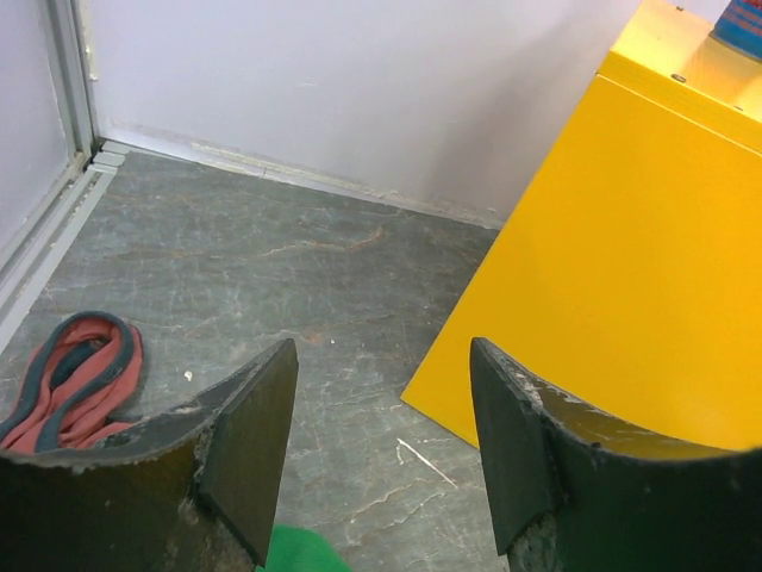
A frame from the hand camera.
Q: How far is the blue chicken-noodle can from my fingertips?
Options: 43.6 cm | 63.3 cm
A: 43.6 cm
